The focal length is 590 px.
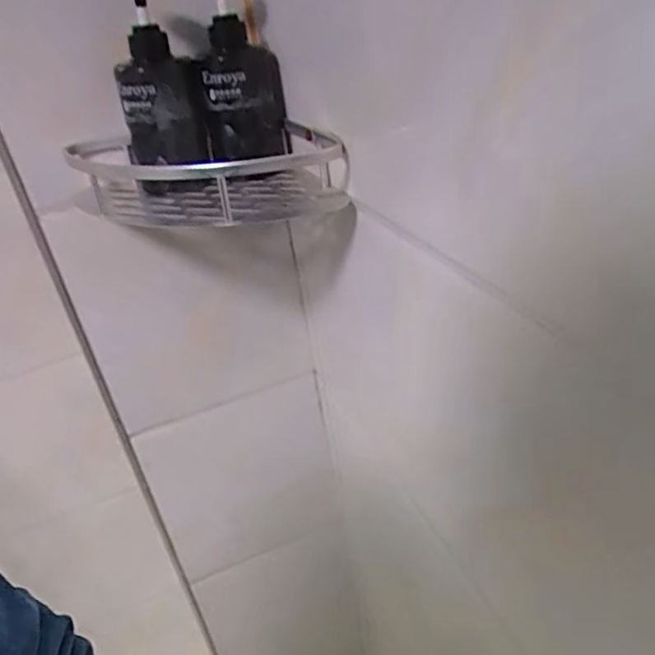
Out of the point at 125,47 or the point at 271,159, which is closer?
the point at 271,159

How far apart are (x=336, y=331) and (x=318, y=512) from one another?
1.134 ft

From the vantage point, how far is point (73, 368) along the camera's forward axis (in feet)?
2.754

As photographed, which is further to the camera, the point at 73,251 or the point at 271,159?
the point at 73,251

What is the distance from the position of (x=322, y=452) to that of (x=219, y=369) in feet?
0.677

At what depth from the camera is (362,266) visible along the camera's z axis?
55.8 cm

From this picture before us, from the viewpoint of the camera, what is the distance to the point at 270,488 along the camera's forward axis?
865 mm

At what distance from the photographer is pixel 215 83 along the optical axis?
0.527 m

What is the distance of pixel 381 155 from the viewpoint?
43.3cm

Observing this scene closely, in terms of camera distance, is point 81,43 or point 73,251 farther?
point 73,251

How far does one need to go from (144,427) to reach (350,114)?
45.0 centimetres

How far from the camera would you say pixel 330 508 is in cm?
90.1

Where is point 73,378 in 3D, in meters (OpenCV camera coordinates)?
(-0.364, 0.074, 0.848)

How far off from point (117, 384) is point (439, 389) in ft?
1.410

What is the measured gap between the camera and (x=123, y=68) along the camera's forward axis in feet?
1.717

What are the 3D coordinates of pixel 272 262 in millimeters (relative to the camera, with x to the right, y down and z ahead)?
(-66, -78, 716)

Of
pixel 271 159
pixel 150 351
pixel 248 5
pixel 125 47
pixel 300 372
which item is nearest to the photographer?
pixel 271 159

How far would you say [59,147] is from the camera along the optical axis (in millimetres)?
552

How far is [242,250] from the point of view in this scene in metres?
0.700

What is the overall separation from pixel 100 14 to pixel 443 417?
445mm

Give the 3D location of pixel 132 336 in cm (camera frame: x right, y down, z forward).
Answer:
(-22.9, 1.0, 69.6)

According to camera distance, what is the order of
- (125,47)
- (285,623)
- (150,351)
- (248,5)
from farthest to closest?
(285,623)
(150,351)
(248,5)
(125,47)

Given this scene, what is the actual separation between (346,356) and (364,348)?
0.076m
